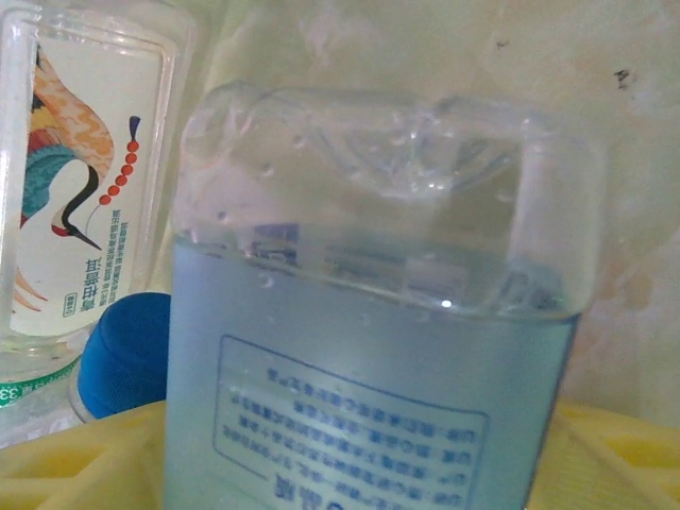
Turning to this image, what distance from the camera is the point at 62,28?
8.0cm

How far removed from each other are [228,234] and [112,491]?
43mm

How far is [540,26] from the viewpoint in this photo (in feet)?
0.262

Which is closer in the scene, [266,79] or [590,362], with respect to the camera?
[590,362]

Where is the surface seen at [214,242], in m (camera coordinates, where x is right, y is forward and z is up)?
(-0.019, 0.061, 0.002)

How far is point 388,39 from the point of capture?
9.4cm

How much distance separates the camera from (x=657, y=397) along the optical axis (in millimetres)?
78

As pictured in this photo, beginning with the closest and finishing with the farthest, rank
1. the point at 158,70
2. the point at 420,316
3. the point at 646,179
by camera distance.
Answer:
the point at 420,316
the point at 646,179
the point at 158,70

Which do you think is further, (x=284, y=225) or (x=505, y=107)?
(x=505, y=107)

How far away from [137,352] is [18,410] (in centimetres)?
7.8

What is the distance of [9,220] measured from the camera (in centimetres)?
8.8

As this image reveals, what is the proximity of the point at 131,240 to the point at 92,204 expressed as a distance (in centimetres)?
1.9

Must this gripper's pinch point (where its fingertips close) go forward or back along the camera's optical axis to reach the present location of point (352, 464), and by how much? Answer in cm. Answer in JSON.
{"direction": "back", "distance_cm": 3.8}

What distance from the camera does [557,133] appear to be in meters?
0.080

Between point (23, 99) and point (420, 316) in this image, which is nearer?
point (420, 316)

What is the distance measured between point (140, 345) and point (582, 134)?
0.100 m

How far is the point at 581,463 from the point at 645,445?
0.015 meters

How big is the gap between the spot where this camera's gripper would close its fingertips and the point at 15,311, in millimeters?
86

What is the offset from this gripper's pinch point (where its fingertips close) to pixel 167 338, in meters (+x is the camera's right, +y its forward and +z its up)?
(-0.041, 0.000, 0.018)

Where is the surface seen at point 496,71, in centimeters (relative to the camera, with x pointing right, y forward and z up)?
(3.2, 8.4, 3.8)

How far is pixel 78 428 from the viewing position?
7.6 cm

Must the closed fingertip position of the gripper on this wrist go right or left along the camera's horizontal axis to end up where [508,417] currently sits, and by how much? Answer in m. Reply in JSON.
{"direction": "right", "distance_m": 0.020}

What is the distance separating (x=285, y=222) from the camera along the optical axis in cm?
6.1

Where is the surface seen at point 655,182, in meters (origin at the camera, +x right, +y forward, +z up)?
(0.057, 0.075, 0.013)

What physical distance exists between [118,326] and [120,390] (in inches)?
0.55

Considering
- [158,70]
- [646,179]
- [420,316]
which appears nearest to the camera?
[420,316]

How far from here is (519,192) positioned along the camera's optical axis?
0.258ft
